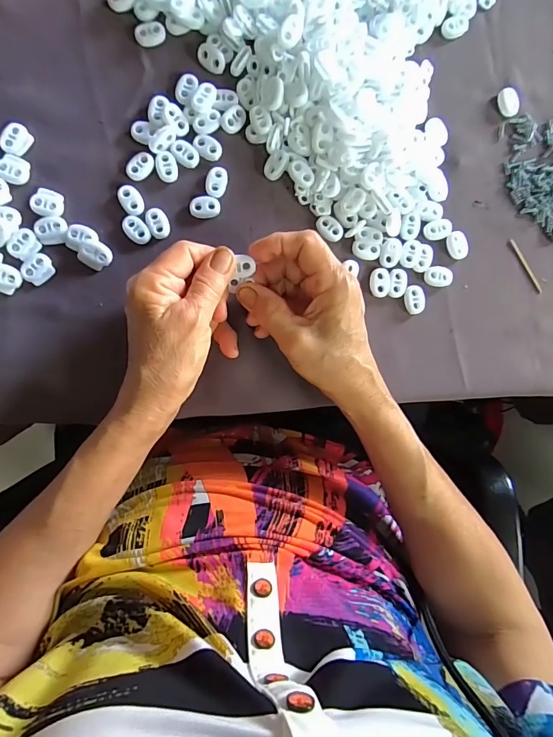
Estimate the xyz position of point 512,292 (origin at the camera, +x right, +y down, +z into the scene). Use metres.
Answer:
(0.196, -0.063, 0.337)

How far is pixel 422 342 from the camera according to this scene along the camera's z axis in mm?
328

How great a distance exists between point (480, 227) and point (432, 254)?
2.05 inches

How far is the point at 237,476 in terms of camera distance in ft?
1.00

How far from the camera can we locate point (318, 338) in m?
0.26

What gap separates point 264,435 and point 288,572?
0.491 ft

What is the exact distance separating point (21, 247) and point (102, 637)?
0.26 m

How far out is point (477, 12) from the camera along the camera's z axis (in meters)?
0.34

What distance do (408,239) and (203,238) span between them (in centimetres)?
16.1

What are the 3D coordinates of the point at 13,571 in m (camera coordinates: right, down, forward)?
(-0.155, 0.120, 0.239)

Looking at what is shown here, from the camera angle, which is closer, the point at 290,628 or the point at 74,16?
the point at 290,628

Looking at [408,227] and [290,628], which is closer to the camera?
[290,628]

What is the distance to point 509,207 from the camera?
1.112 feet

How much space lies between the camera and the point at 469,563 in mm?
284

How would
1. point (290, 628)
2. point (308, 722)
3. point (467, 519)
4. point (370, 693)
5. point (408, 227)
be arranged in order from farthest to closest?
1. point (408, 227)
2. point (467, 519)
3. point (290, 628)
4. point (370, 693)
5. point (308, 722)

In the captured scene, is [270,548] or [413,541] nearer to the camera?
[270,548]

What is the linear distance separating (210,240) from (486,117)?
253 mm

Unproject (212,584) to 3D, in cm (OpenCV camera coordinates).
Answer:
(-3.9, 13.0, 24.3)

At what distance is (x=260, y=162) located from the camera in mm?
314

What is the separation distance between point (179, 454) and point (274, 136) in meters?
0.26

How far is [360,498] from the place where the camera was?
0.35 metres

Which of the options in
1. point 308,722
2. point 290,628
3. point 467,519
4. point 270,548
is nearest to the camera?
point 308,722

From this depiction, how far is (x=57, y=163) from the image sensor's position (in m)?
0.30
